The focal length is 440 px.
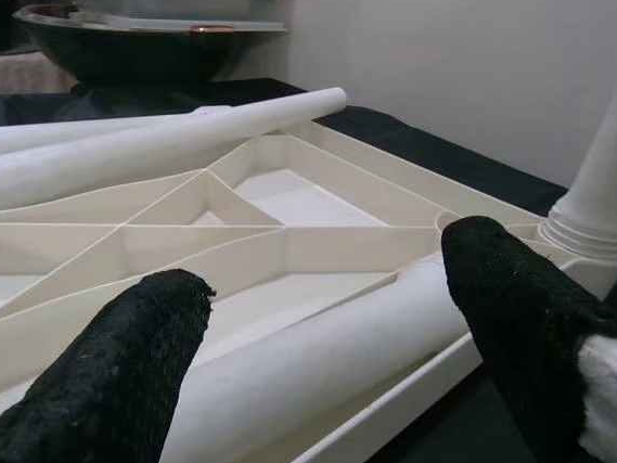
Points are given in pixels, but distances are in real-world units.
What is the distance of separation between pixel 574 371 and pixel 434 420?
0.487 ft

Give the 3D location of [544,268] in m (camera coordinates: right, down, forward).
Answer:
(0.041, 0.006, 0.076)

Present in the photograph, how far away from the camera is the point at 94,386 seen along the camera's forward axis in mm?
60

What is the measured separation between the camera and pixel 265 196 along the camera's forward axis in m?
0.38

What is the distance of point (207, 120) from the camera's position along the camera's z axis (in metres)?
0.37

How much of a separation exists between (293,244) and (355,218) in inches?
4.17

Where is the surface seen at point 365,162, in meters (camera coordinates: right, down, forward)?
(0.054, -0.064, 0.416)

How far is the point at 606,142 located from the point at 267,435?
0.742 ft

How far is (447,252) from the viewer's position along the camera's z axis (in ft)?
0.33

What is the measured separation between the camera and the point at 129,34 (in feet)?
2.08

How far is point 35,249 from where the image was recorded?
253mm

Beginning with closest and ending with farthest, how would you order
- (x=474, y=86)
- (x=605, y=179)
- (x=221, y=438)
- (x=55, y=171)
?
1. (x=221, y=438)
2. (x=605, y=179)
3. (x=55, y=171)
4. (x=474, y=86)

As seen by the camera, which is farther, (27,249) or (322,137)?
(322,137)

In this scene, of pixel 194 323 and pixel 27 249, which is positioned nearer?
pixel 194 323

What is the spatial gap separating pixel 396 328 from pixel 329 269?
90 mm

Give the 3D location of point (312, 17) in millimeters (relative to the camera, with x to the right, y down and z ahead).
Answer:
(8, -350, 730)

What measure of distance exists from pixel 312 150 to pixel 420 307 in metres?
0.24

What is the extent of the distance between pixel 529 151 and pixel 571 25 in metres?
0.14

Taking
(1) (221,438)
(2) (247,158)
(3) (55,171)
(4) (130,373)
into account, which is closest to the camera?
(4) (130,373)

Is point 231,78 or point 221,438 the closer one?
point 221,438

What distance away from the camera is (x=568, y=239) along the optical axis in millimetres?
262

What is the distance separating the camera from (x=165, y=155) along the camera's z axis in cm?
34.6

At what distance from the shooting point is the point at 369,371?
0.18 m
